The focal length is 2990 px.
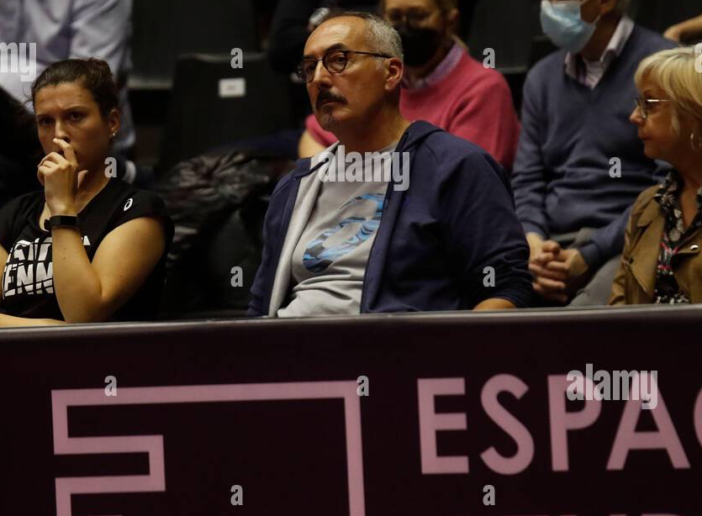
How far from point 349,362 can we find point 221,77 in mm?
4589

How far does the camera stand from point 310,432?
4.81 meters

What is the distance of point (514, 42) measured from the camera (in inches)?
380

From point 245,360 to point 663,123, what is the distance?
1.76 metres

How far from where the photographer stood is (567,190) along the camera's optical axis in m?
7.73

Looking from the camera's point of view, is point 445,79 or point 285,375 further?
point 445,79

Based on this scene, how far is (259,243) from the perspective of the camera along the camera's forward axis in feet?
26.0

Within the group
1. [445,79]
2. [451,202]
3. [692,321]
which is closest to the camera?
[692,321]

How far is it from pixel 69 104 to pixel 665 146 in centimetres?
126

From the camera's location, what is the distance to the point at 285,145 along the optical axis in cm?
840

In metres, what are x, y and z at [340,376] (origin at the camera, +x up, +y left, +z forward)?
(-0.19, 0.02, 4.79)

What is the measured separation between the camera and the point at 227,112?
9.27m

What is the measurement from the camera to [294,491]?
15.8 feet

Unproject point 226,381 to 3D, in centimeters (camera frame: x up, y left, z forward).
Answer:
(-20, 20, 483)

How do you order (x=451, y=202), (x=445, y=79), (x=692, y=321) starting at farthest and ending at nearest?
1. (x=445, y=79)
2. (x=451, y=202)
3. (x=692, y=321)

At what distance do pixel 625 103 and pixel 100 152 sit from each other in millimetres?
1828

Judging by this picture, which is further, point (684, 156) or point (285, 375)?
point (684, 156)

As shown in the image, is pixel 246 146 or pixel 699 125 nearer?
pixel 699 125

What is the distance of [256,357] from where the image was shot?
15.8ft

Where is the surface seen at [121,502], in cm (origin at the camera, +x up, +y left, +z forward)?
(-40, 38, 492)

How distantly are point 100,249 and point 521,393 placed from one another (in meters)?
1.57

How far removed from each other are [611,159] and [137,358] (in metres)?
3.03

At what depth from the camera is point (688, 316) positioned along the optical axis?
4574 millimetres
